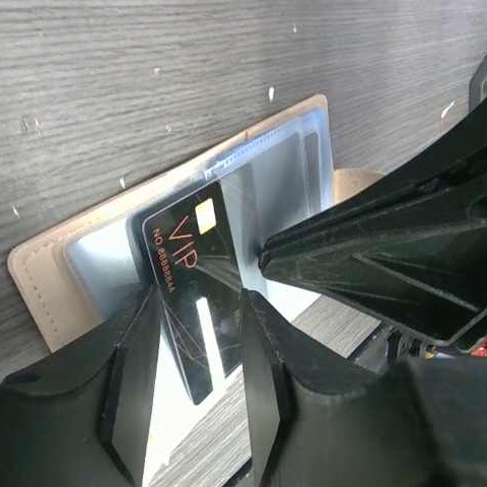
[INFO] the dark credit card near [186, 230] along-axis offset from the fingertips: 2 centimetres
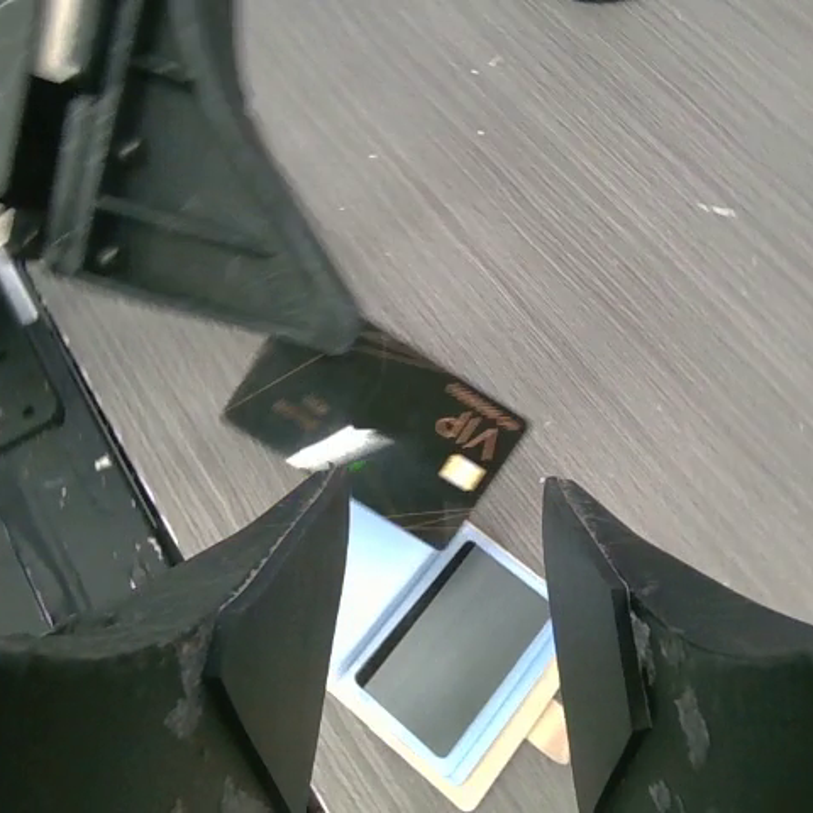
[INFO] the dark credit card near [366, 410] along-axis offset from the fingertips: 6 centimetres
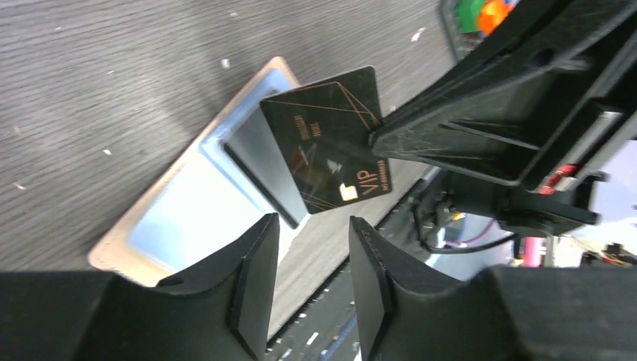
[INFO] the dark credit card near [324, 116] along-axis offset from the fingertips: 4 centimetres
